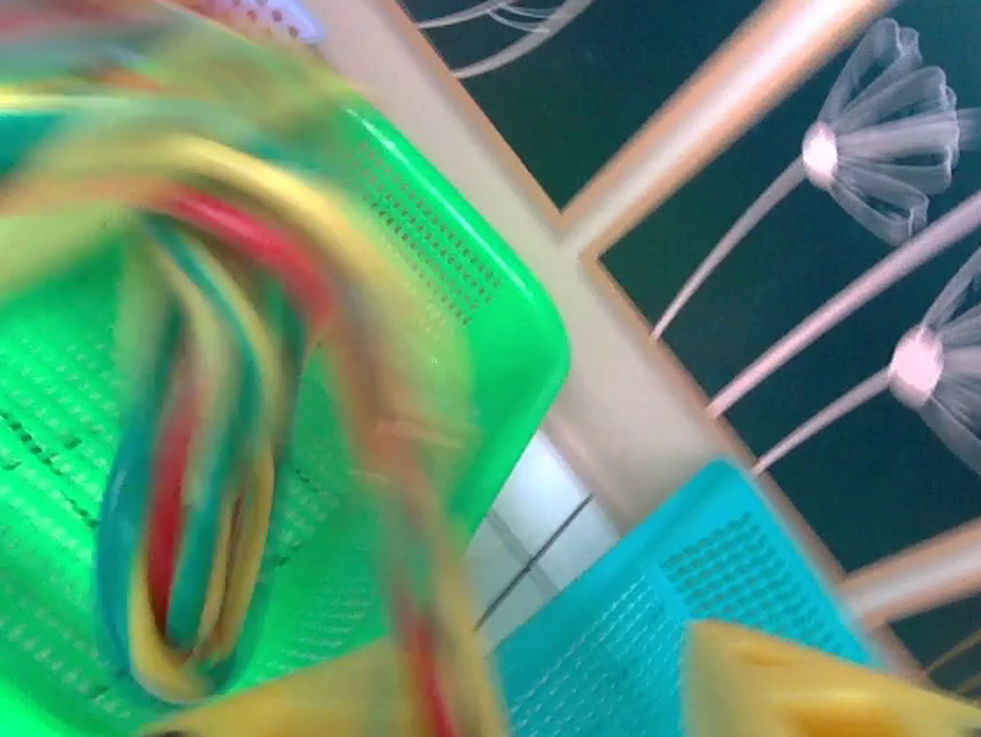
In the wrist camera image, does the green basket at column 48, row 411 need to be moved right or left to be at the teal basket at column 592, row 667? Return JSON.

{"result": "right"}

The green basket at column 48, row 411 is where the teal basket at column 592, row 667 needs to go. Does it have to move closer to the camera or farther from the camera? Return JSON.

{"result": "closer"}

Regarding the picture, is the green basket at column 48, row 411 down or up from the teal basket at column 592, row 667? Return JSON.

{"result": "up"}

